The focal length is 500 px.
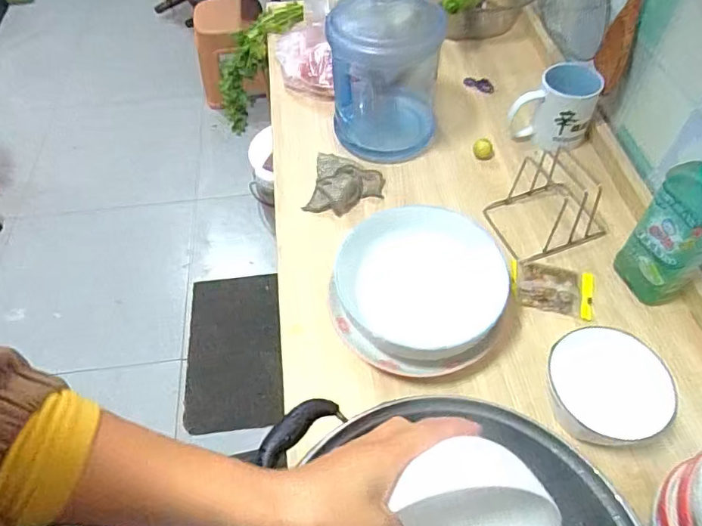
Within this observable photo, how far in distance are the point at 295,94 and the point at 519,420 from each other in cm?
63.2

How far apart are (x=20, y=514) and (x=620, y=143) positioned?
0.765 metres

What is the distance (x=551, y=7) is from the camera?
2.376 feet

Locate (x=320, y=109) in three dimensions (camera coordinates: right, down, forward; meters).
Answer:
(-0.049, -0.248, 0.814)

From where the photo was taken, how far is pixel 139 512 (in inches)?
10.43

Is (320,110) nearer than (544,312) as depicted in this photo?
No

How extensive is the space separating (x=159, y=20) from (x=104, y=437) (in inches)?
96.34

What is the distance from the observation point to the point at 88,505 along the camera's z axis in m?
0.258

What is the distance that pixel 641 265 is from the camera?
22.34 inches

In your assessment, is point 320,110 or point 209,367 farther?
point 209,367

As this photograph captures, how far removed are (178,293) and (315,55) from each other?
88.9cm

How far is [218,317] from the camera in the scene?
1425mm

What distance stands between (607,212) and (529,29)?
39.1 centimetres

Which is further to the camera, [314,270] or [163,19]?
[163,19]

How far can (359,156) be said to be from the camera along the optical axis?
0.730 meters

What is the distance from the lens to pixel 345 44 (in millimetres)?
627

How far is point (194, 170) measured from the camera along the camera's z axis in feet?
5.666

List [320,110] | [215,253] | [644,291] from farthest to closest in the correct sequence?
[215,253]
[320,110]
[644,291]

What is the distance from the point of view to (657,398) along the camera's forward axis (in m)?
0.462

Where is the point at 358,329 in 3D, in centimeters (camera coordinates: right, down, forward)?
(0.8, 7.4, 55.9)

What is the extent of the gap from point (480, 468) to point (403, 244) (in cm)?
31.3

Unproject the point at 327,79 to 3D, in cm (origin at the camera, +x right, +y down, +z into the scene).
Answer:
(-3.7, -28.9, 79.4)

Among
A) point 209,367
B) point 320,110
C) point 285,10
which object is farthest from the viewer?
point 209,367
